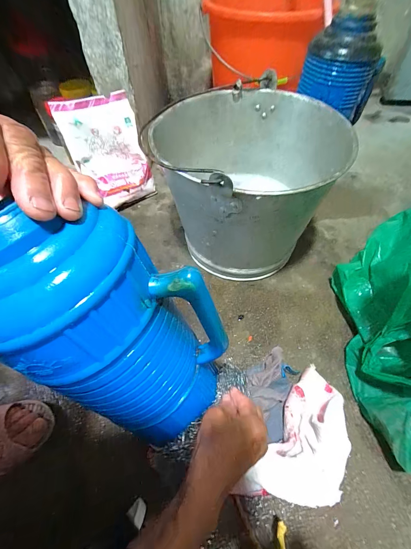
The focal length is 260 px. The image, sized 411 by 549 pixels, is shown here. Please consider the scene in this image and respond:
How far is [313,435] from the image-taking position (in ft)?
1.136

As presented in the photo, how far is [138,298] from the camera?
0.178 m

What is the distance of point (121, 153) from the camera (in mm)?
580

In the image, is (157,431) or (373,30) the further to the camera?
(373,30)

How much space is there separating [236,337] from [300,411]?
0.473 ft

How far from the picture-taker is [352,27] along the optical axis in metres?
0.390

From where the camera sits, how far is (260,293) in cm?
49.5

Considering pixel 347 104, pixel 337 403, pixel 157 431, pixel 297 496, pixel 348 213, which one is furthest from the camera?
pixel 348 213

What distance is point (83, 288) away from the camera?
144 millimetres

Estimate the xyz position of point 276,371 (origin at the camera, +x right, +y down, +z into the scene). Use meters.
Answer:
(0.107, 0.146, 0.387)

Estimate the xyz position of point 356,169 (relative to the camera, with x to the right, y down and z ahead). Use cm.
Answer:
(40.4, -28.1, 68.6)

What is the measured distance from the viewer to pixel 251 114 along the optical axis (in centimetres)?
48.8

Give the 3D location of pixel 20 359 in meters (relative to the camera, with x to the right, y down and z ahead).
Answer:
(-0.107, 0.049, 0.148)

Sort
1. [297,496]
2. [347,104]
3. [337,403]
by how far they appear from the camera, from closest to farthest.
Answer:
[297,496] < [337,403] < [347,104]

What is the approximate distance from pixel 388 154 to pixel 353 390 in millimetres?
687

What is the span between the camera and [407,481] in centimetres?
33.4

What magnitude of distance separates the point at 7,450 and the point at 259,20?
840mm

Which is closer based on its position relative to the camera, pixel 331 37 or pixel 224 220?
pixel 224 220

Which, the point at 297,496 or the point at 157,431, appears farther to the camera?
the point at 297,496

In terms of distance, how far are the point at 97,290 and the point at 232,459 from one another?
0.678ft

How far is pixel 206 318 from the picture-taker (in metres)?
0.218

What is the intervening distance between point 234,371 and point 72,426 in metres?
0.250

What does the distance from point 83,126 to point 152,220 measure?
22.8 centimetres
